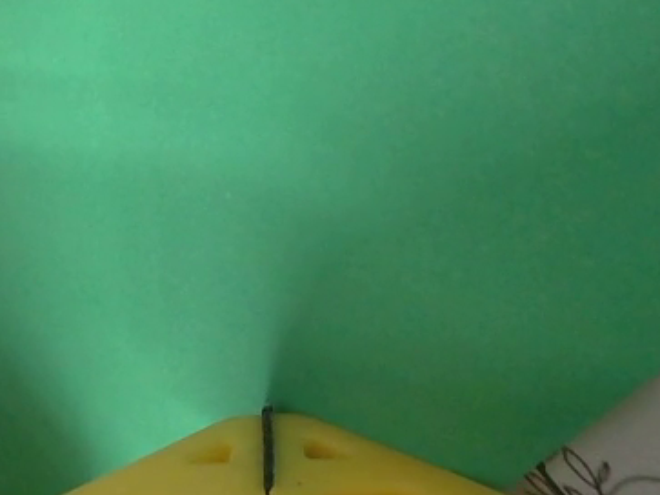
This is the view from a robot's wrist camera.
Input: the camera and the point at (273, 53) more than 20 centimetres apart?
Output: No
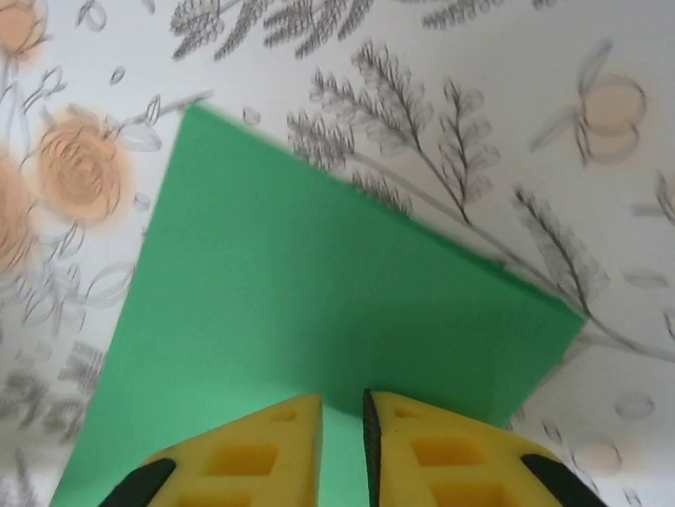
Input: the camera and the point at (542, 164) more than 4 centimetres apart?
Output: Yes
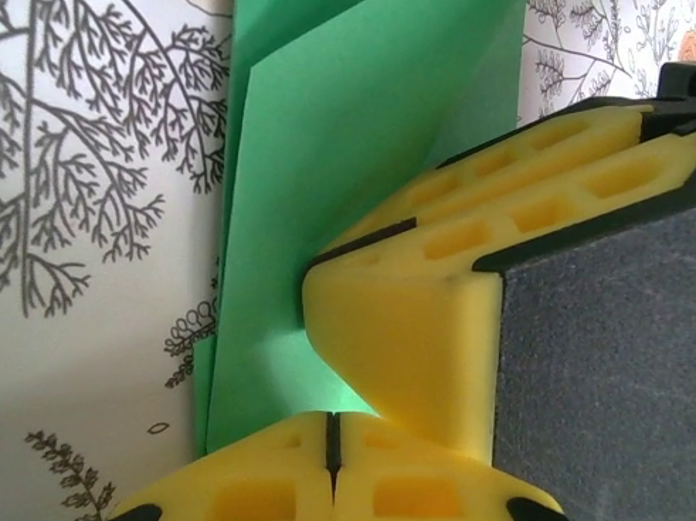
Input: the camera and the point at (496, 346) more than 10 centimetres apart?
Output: No
